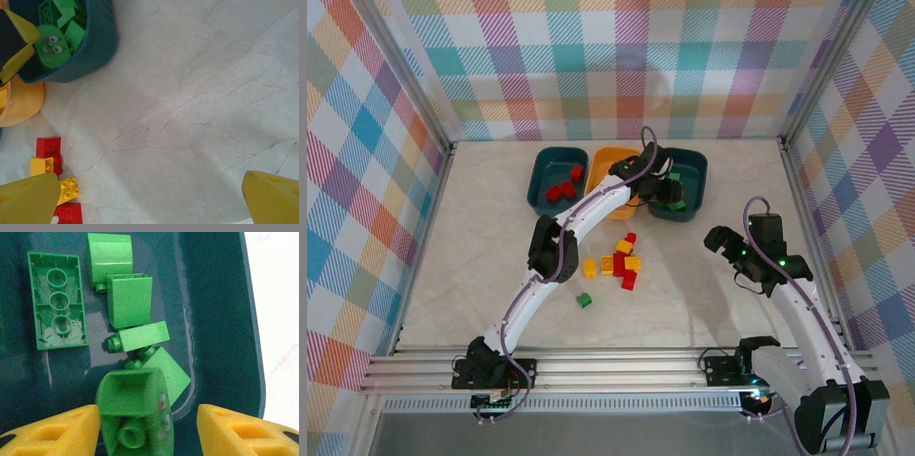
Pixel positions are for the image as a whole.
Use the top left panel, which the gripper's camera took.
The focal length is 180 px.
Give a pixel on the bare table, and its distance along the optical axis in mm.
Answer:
(187, 93), 217 mm

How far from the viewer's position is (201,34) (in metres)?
0.212

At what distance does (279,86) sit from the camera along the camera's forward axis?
176mm

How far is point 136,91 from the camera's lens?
0.819 ft

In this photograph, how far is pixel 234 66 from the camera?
7.65 inches

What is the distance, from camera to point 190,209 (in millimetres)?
210

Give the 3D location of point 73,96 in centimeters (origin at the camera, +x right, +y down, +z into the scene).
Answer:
(-12.2, -2.7, 30.5)

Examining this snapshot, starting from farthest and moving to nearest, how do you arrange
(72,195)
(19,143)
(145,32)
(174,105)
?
1. (19,143)
2. (72,195)
3. (145,32)
4. (174,105)

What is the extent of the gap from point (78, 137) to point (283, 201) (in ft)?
0.921

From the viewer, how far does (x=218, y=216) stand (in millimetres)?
196

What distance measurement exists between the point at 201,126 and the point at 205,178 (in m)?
0.058

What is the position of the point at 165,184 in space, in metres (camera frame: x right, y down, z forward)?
(0.023, 0.089, 0.225)

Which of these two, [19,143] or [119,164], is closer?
[119,164]

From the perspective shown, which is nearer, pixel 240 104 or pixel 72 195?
pixel 240 104

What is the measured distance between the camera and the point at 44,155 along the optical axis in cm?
29.0

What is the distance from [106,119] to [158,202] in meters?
0.134

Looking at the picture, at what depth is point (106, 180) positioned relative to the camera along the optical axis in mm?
268

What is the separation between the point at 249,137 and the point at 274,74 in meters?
0.066
